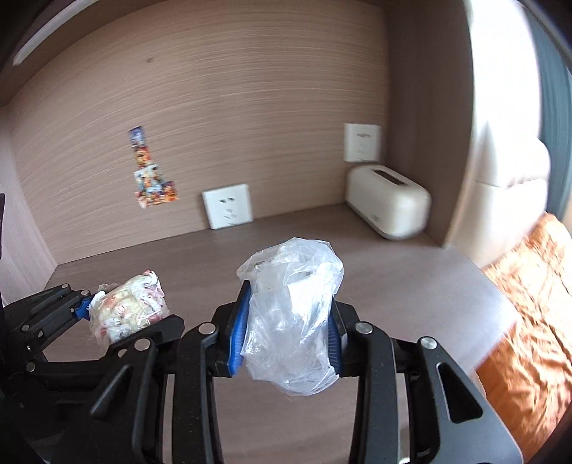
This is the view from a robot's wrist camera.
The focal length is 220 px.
Euclidean the surface at x=329, y=197–the surface at x=442, y=242: 0.264 m
the surface at x=256, y=79 distance from viewpoint: 0.310 m
how much farther the surface at x=376, y=261 is than the surface at x=437, y=314: 0.100 m
farther item, the surface at x=180, y=156 vs the surface at x=450, y=99: the surface at x=180, y=156
farther from lens, the surface at x=442, y=242 or the surface at x=329, y=197: the surface at x=329, y=197
